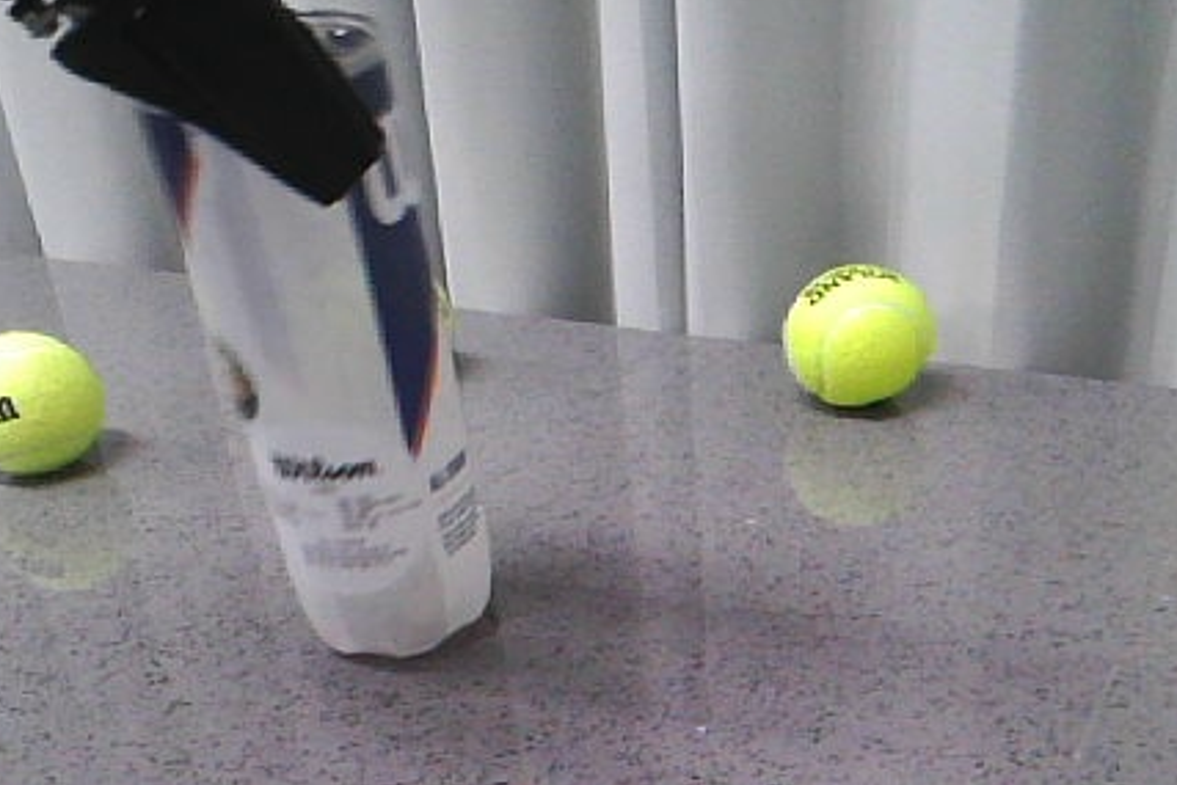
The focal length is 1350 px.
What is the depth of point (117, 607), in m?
0.541
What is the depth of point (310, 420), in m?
0.433
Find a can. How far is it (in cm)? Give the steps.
Location: (312, 293)
Endpoints: (218, 374), (439, 312)
Size in the image = √((439 − 218)² + (374 − 312)²) = 230 px
True size ≈ 7.4 cm
Distance = focal length × true size / size in the image = 1350 × 7.4 / 230 = 43.4 cm
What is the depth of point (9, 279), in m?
0.965
